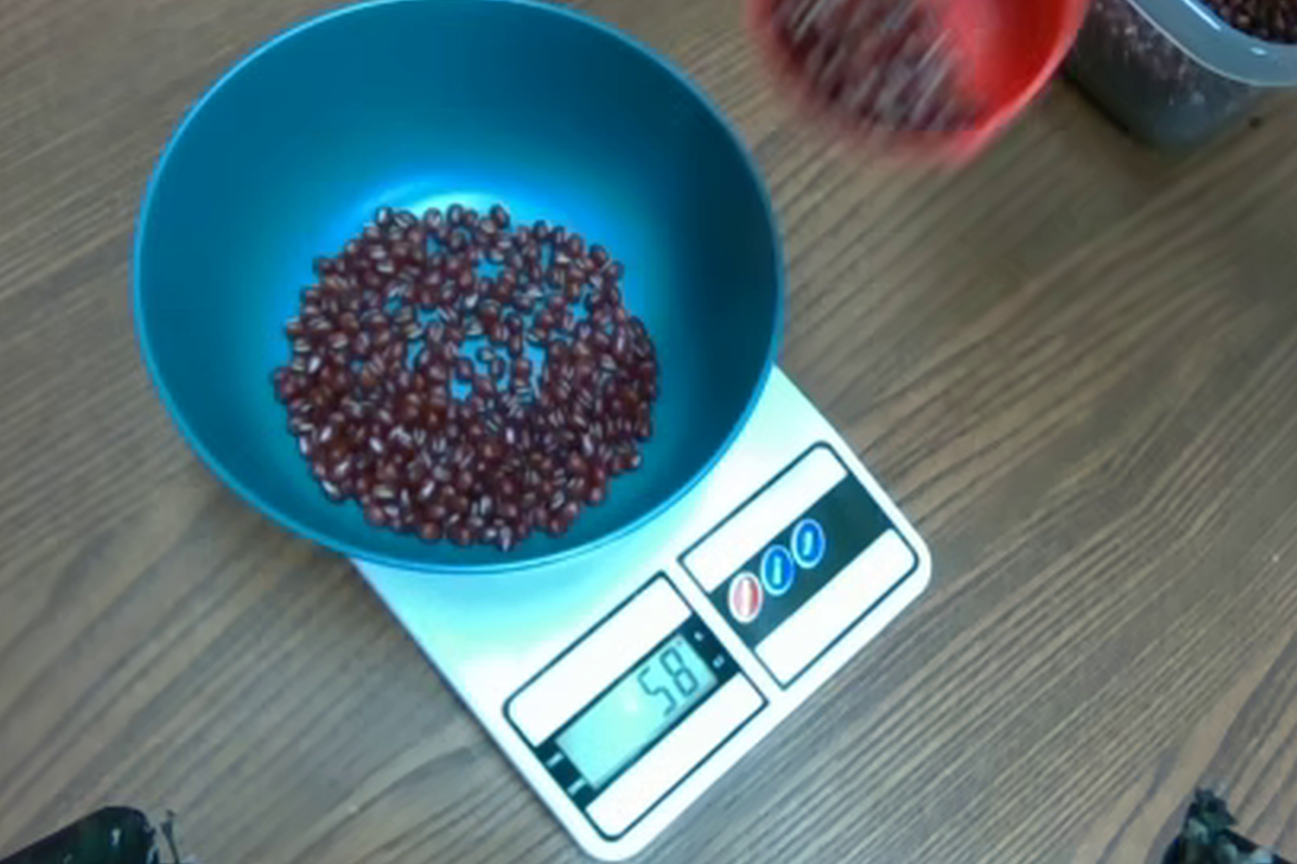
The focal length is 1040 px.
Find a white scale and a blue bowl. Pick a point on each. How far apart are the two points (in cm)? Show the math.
White scale: pixel (629, 658), depth ≈ 32.8 cm
Blue bowl: pixel (447, 97), depth ≈ 31.4 cm
Offset across the image ≈ 18.1 cm
Depth offset = 32.8 − 31.4 = 1.4 cm
Distance = √(offset across the image² + depth offset²) = √(18.1² + 1.4²) = 18.2 cm
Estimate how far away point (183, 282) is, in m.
0.27
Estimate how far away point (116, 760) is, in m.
0.32
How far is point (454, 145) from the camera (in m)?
0.33
